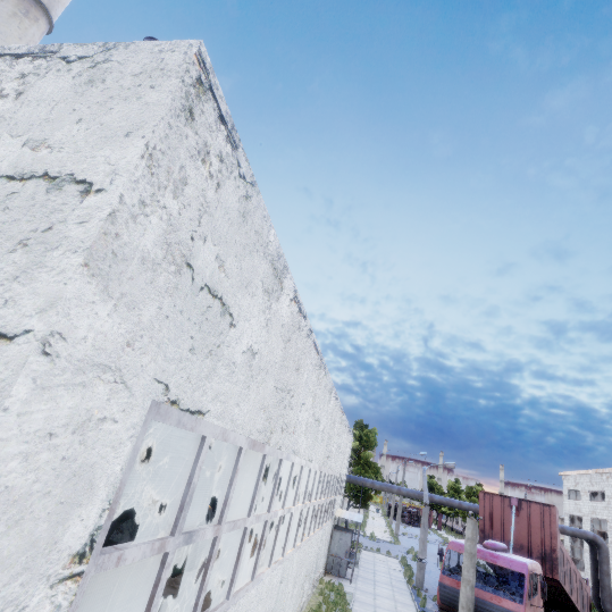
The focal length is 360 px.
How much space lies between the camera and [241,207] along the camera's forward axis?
4.24 meters

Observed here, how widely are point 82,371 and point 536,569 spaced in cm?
1646

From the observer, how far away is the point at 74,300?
88.6 inches

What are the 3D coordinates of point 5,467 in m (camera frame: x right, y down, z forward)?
(-1.61, 0.87, 1.95)

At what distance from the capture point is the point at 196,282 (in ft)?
11.6

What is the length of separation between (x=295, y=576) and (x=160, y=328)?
1138cm

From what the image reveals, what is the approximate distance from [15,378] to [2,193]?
1.52m

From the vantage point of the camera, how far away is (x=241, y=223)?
14.1ft

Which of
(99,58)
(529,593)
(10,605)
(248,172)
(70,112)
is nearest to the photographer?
(10,605)

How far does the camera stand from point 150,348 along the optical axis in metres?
2.98

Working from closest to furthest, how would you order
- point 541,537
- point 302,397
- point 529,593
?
point 302,397 → point 529,593 → point 541,537

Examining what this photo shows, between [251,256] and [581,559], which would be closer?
[251,256]

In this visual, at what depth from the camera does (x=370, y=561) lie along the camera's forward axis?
25.4m

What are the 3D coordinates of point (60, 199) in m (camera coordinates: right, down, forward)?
(-1.67, -0.72, 2.57)

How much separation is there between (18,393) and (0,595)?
1149 mm

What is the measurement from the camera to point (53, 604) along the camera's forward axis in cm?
234

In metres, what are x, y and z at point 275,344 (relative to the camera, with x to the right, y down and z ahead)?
(-0.51, 0.66, 6.06)

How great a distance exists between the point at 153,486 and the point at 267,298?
507 inches

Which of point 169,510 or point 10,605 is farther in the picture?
point 169,510

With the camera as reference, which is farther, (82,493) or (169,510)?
(169,510)

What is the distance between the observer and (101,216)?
2.43 m

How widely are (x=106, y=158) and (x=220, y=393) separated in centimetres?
269

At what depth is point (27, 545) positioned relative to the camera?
2116mm
